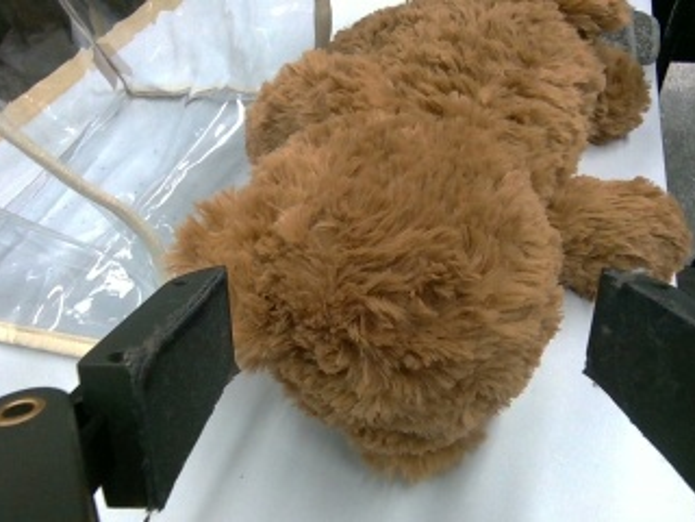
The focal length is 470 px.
- the bag located at (48, 207) to the surface at (633, 494) straight line (millimetres): 386
- closer: the surface at (633, 494) or the bag located at (48, 207): surface at (633, 494)
- estimated depth of the surface at (107, 275) (millimetres): 295
- line length the surface at (313, 57) to the surface at (392, 240) (millimetres): 131
- the surface at (602, 312)-the surface at (313, 57) closer to camera: surface at (602, 312)
- which farther the surface at (418, 235) vs the surface at (153, 57): surface at (153, 57)
